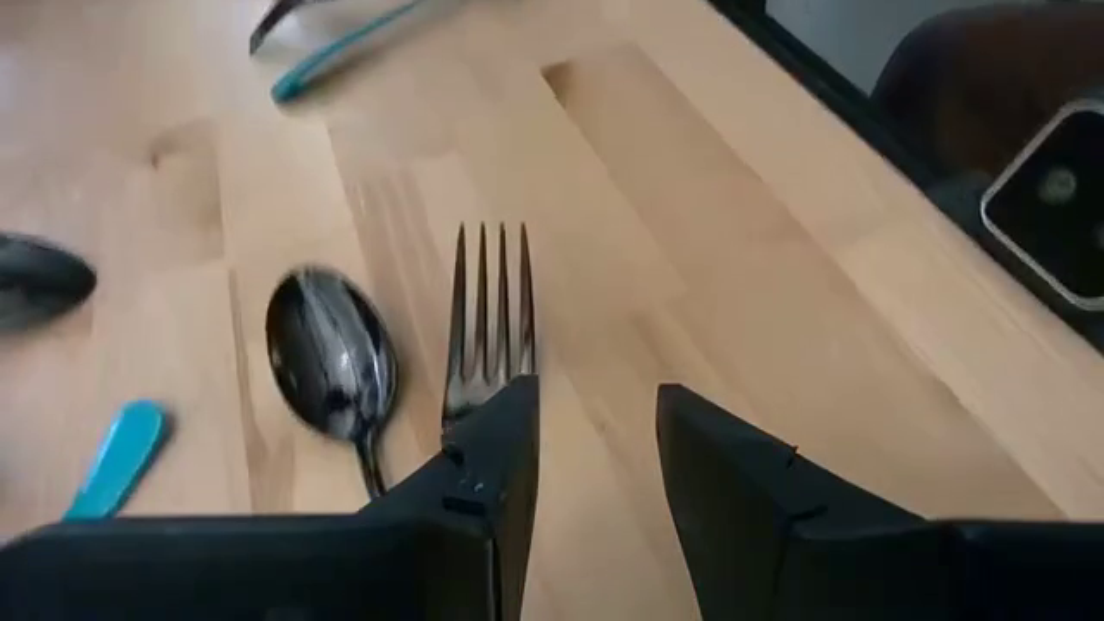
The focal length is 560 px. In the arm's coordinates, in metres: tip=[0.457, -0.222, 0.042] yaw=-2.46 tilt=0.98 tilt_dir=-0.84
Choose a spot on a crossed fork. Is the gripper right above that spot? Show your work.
Crossed fork: pixel (489, 319)
Spot straight below the gripper: (610, 488)
Error right in the image ~ -0.034 m
Error up in the image ~ 0.053 m
Image right, in the arm's axes = (cos(yaw), sin(yaw)) = (cos(-2.46), sin(-2.46)) = (-0.777, -0.630)
Image up, in the arm's axes = (-sin(yaw), cos(yaw)) = (0.630, -0.777)
Move = error right * image right + error up * image up = -0.034 * (-0.777, -0.630) + 0.053 * (0.630, -0.777) = (0.060, -0.020) m
Target = tip + move = (0.457, -0.222) + (0.060, -0.020) = (0.517, -0.242) m
Length of the move = sqrt(0.060**2 + (-0.020)**2) = 0.063 m
Lined up (within 0.02 m)? 0.063 >= 0.02, so no
